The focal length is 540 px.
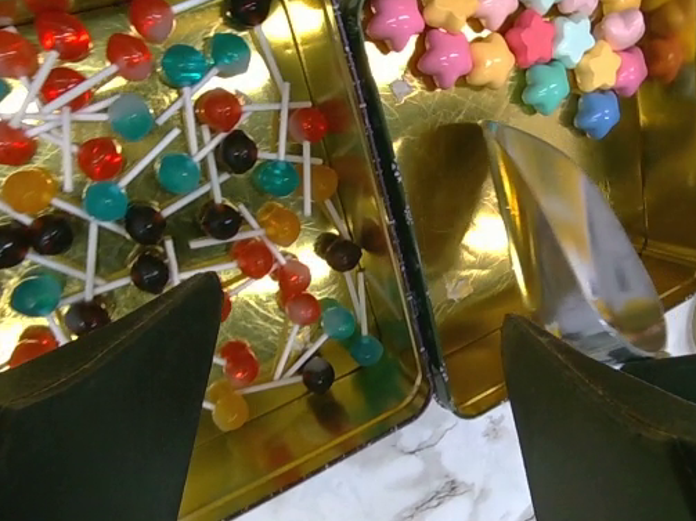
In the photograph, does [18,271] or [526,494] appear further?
[526,494]

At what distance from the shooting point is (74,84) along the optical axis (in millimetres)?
175

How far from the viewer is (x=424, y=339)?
0.206 metres

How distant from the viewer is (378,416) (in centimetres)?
21.5

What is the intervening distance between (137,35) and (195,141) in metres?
0.039

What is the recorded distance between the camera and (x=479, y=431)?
0.299 meters

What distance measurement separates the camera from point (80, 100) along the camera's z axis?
6.97 inches

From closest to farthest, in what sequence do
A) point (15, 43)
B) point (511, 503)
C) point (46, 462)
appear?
1. point (46, 462)
2. point (15, 43)
3. point (511, 503)

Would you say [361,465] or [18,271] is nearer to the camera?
[18,271]

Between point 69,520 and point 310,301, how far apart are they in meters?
0.147

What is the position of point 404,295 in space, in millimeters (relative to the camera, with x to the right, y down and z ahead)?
(21, 12, 195)

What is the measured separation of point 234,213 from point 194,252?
2.3cm

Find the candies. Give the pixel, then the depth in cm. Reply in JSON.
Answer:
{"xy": [527, 32], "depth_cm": 22.7}

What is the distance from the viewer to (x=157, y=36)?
0.595 feet

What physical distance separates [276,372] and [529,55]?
17.6 cm

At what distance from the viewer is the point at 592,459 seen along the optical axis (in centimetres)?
8.6

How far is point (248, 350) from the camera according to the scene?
0.225m

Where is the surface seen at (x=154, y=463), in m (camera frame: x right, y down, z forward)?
(-0.039, 0.041, 0.112)
